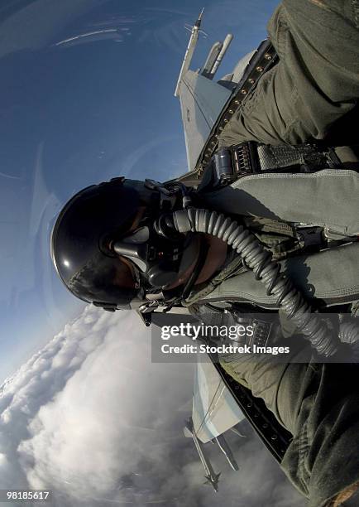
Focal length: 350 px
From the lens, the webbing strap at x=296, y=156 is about 65.9 cm away.
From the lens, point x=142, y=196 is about 68.7 cm away.
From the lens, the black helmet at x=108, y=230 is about 65.0 cm away.
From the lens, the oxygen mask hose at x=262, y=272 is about 58.9 cm away.
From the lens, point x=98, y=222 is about 65.2 cm away.
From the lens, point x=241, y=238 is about 58.7 cm away.
